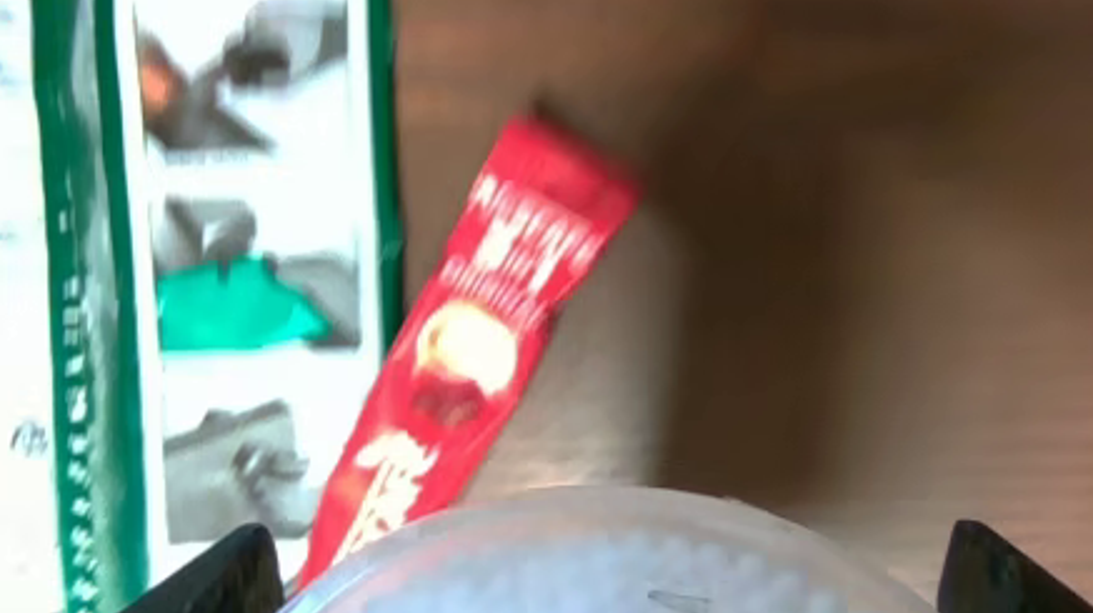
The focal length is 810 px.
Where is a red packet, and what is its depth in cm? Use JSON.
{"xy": [549, 206], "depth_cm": 18.1}
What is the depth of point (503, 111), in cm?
19.1
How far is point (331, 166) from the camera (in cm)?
19.1
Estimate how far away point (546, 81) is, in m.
0.19
